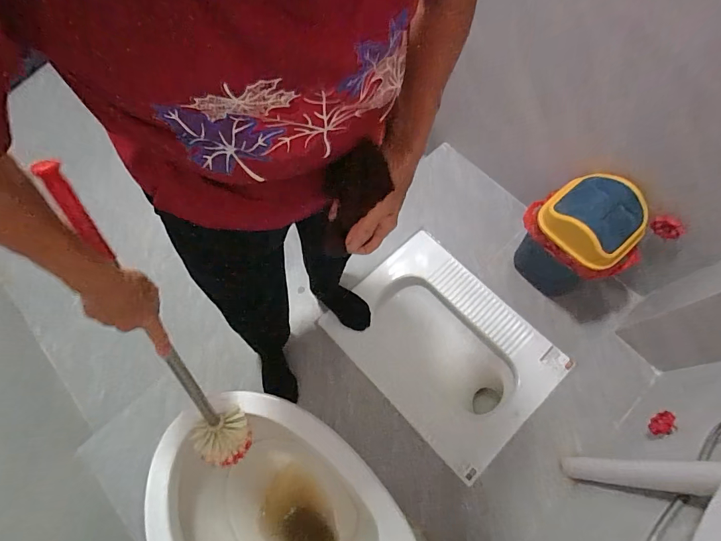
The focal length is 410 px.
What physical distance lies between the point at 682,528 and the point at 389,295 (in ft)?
2.594

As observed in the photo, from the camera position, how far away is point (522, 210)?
1273 millimetres

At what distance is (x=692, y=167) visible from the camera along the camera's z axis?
76.1cm

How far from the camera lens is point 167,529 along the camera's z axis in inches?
25.62

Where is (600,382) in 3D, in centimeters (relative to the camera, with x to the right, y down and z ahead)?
(64.1, 30.1, 108.9)

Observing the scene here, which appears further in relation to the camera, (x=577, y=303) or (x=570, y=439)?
(x=577, y=303)

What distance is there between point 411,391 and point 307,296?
1.318 ft

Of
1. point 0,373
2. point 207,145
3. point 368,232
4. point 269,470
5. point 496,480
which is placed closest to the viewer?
point 207,145

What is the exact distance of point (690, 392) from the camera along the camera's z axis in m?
0.892

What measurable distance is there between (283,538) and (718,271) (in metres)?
1.071

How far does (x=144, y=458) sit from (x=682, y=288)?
140.1 centimetres

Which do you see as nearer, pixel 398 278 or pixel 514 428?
pixel 514 428

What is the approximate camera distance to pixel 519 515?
3.196 feet

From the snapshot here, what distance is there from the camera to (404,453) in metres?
1.054

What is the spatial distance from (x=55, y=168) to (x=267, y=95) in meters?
0.284

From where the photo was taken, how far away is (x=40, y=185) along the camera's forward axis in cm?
38.5

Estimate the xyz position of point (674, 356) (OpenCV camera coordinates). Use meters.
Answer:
(0.770, 0.210, 0.997)

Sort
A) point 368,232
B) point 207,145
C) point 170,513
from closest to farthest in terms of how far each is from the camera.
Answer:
point 207,145 → point 368,232 → point 170,513

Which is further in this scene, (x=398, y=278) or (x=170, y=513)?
(x=398, y=278)

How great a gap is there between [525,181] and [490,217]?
149mm

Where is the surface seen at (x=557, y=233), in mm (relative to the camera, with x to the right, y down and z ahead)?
(460, -87, 950)

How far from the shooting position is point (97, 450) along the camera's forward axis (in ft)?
3.392

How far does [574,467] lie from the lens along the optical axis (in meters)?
1.008
